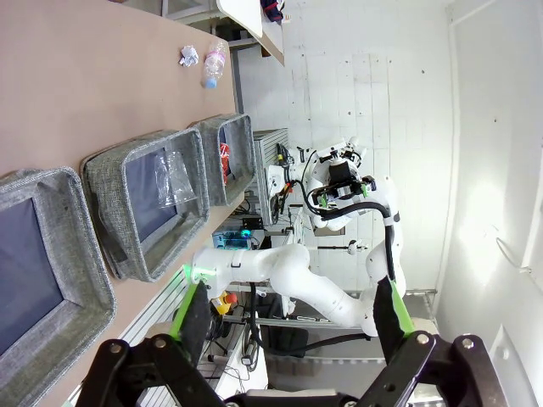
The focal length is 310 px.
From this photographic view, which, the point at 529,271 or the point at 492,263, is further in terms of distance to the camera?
the point at 492,263

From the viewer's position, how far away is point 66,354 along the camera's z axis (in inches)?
11.69

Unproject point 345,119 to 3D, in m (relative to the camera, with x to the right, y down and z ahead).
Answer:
(0.848, -1.055, 3.484)

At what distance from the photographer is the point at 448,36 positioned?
111.57 inches

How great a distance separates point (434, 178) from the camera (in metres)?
3.455

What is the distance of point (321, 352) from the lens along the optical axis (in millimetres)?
3221

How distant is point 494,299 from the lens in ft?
7.040

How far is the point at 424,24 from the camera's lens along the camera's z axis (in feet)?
9.448

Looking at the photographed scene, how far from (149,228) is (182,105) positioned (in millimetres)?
324

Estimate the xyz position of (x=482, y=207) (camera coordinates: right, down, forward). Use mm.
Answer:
(2026, -17, 2526)

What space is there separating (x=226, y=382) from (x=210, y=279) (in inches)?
16.26

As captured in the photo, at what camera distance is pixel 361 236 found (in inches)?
148.71

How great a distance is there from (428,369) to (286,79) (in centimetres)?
375.8

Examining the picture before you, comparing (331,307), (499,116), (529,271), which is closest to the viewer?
(331,307)

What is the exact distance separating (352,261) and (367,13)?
3.153 m

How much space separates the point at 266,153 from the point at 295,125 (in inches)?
65.14

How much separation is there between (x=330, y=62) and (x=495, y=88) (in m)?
1.918

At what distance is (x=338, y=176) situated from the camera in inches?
29.38

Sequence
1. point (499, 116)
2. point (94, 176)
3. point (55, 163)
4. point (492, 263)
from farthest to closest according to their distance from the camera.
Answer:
point (492, 263)
point (499, 116)
point (94, 176)
point (55, 163)

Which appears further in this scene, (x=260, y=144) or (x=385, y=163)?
(x=385, y=163)

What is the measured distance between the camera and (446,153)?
10.871 ft

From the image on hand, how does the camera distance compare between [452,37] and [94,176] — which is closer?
[94,176]

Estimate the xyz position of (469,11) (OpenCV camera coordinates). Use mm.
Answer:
(1958, -1980, 2166)
